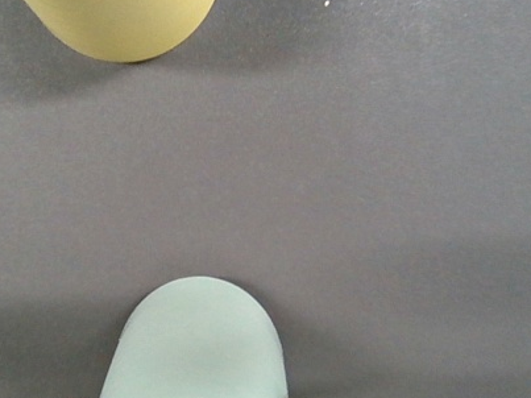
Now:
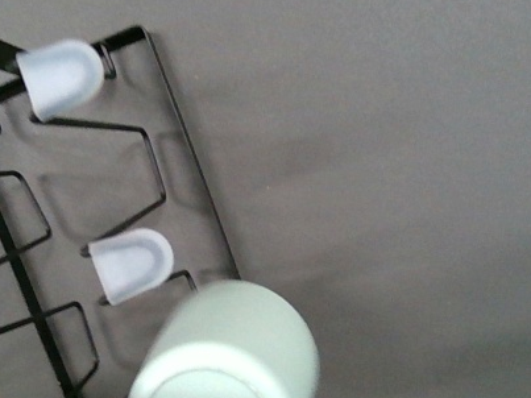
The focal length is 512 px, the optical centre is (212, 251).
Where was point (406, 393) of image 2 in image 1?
out of view
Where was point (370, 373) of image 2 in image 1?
out of view
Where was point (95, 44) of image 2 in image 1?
out of view
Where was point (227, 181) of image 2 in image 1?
out of view
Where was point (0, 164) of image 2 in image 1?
out of view
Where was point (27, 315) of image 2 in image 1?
out of view
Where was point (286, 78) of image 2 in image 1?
out of view
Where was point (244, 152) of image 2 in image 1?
out of view
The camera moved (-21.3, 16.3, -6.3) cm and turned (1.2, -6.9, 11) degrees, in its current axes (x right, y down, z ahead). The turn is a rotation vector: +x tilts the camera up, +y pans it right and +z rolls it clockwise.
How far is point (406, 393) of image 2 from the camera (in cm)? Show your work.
Same point in image 1: out of view, so can't triangulate
Estimated depth ≈ 32.1 cm
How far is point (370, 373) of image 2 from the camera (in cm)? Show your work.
Same point in image 1: out of view, so can't triangulate
Estimated depth ≈ 32.0 cm
